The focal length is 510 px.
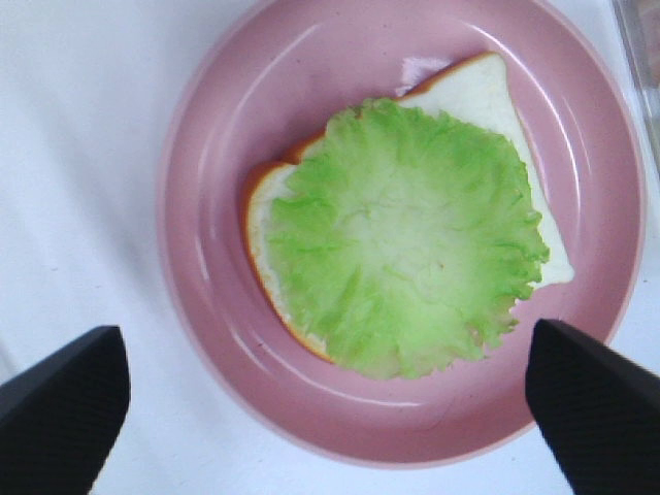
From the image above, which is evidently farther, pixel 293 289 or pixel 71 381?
pixel 293 289

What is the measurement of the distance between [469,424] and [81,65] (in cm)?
22.8

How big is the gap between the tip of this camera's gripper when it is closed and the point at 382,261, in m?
0.092

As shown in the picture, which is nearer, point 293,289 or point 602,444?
point 602,444

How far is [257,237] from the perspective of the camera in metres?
0.201

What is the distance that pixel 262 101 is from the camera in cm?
21.4

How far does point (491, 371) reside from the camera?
0.245 meters

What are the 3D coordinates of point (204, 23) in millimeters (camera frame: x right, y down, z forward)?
(-51, -84, 214)

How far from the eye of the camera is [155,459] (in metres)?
0.230

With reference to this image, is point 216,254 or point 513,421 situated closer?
point 216,254

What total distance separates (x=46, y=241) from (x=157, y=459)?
10.7 cm

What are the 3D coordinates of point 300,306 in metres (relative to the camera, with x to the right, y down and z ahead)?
(-0.011, 0.033, 0.206)

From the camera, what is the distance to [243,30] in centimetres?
18.7

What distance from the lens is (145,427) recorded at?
0.228 meters

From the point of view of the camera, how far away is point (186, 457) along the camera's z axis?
23.3 cm

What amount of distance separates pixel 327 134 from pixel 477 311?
0.100 meters

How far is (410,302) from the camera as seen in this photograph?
214mm

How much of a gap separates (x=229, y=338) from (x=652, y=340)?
225 millimetres

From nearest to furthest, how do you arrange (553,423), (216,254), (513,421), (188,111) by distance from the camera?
1. (553,423)
2. (188,111)
3. (216,254)
4. (513,421)

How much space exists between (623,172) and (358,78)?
12.5 centimetres

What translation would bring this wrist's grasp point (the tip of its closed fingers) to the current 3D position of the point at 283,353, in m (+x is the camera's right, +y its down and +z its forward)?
(-0.020, 0.025, 0.103)

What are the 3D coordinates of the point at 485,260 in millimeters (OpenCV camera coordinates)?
(68, 15, 219)

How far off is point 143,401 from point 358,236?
12.1cm

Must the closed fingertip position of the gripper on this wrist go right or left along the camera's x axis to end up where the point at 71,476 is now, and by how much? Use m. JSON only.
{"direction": "left", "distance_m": 0.048}

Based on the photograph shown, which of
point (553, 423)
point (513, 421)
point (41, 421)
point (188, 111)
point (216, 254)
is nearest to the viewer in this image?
point (41, 421)

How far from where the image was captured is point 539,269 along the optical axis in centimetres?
22.2

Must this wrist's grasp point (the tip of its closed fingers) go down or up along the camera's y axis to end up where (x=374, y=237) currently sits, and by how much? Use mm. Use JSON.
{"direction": "up", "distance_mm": 26}
